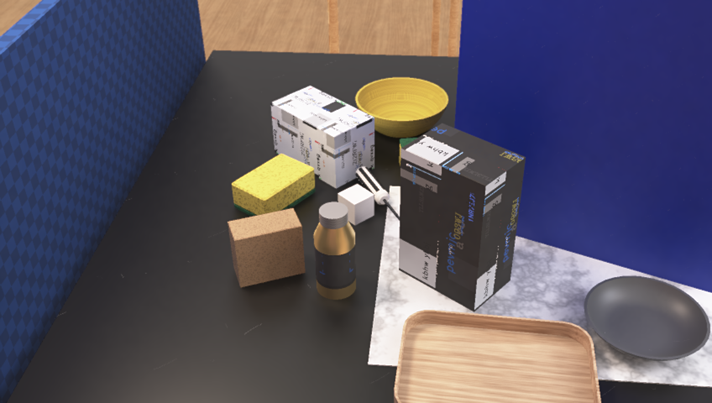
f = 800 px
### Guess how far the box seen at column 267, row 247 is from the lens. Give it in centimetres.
86.0 cm

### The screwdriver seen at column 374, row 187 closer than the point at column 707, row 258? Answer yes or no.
no

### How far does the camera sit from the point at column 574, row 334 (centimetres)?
79.6 cm

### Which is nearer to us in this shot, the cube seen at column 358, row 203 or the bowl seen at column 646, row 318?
the bowl

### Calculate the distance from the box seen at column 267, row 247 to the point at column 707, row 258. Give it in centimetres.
46.7 cm

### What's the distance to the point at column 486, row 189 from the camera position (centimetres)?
75.0 cm

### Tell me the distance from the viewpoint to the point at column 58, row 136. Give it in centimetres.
87.2 cm

